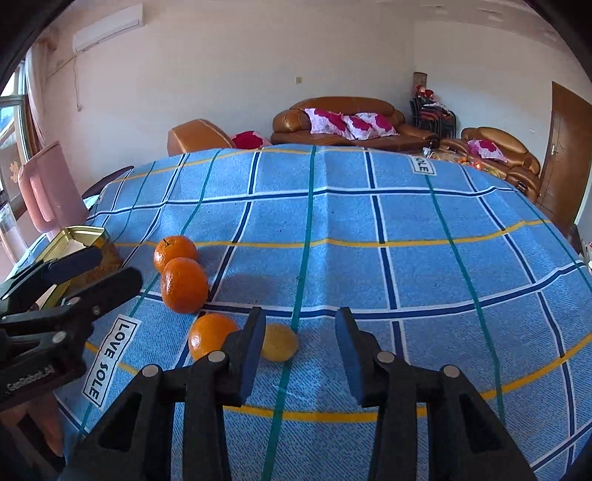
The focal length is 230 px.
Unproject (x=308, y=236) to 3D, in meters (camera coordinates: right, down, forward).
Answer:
(0.010, -0.019, 0.234)

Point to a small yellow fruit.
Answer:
(279, 343)

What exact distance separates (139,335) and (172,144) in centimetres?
153.0

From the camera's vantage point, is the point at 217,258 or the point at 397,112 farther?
the point at 397,112

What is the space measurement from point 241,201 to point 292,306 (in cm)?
17.0

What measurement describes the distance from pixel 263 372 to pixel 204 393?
84mm

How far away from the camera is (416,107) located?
9.123ft

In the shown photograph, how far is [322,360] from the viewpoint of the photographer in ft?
0.445

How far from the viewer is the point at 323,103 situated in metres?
2.276

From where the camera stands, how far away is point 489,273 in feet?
0.519

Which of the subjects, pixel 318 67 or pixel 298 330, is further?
pixel 318 67

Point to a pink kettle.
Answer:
(47, 193)

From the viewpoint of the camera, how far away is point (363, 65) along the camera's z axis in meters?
2.326

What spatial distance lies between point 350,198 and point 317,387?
20.7 centimetres

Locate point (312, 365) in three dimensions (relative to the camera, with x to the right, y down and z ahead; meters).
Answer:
(0.009, 0.071, 0.134)

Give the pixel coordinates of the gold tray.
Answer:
[79, 236]

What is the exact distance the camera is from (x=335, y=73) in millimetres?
2266

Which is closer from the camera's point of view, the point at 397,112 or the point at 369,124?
the point at 369,124

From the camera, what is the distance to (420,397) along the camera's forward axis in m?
0.060

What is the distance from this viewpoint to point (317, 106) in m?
2.250
